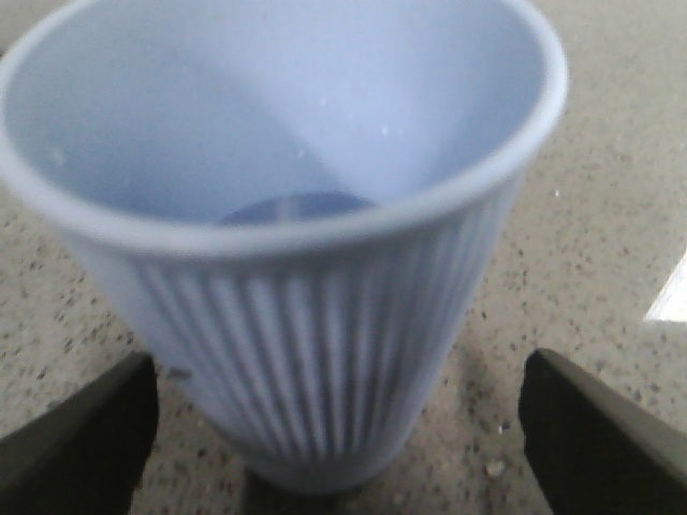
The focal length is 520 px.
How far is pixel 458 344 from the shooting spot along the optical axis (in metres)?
0.168

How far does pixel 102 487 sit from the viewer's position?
85 millimetres

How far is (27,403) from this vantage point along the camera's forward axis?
15.8cm

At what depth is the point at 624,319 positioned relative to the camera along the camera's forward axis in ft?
0.569

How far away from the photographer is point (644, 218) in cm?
20.6

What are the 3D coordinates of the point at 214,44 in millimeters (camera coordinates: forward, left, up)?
(113, 29, 43)

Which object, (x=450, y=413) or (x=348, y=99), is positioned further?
(x=450, y=413)

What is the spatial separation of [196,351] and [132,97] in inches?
2.21

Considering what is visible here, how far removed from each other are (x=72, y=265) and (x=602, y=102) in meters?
0.251

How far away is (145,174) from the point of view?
0.109 m

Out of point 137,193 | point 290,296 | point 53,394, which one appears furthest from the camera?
point 53,394

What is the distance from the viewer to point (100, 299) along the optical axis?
18.5 centimetres

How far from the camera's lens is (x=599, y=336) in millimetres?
169

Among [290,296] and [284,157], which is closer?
[290,296]

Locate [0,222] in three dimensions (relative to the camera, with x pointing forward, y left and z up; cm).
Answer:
(21.5, 14.1, 1.0)

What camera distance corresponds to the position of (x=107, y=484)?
86 millimetres

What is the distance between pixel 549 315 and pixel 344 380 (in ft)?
0.378

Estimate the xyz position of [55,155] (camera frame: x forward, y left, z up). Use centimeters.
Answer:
(8.1, 4.5, 1.4)

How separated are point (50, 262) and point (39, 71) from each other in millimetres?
136

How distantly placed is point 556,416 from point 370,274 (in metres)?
0.058

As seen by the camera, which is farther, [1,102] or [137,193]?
[137,193]

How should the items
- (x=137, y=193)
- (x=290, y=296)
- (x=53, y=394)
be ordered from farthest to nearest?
(x=53, y=394) > (x=137, y=193) > (x=290, y=296)
